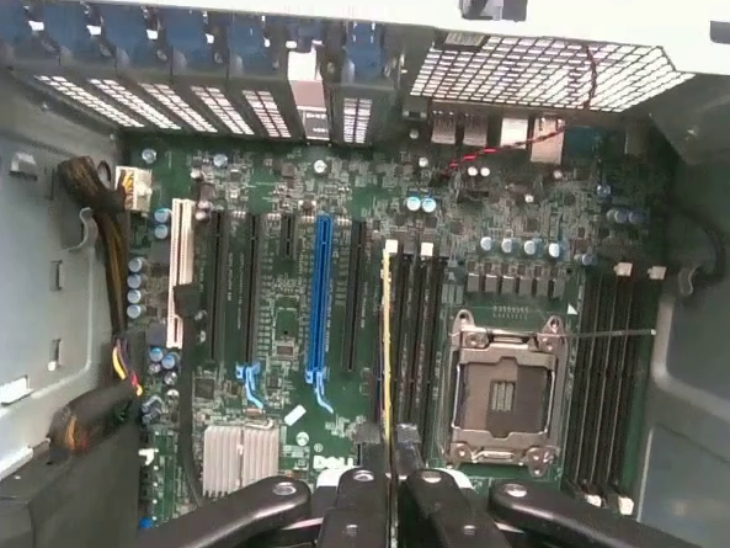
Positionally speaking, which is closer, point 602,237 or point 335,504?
point 335,504

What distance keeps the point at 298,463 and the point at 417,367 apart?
0.349 feet

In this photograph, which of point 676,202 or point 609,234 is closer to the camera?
point 676,202

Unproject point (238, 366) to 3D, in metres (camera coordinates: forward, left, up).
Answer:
(0.326, 0.086, -0.063)

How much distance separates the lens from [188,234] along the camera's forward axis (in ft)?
1.039

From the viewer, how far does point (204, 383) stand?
326 millimetres

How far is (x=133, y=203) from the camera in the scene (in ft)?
0.982

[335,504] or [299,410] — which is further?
[299,410]

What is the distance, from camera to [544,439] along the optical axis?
33.8 centimetres

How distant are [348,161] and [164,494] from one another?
0.261 metres

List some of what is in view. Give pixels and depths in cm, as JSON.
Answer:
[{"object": "socket", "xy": [504, 387], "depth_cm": 33.4}]

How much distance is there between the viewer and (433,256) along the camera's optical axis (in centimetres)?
32.8

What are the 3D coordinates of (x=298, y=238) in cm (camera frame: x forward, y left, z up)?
(32.5, 4.5, 2.4)

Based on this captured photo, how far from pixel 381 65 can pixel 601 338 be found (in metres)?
0.235

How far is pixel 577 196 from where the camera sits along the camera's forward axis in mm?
331

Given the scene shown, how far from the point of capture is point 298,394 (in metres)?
0.329

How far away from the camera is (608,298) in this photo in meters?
0.336

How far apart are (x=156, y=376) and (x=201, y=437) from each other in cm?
5.3
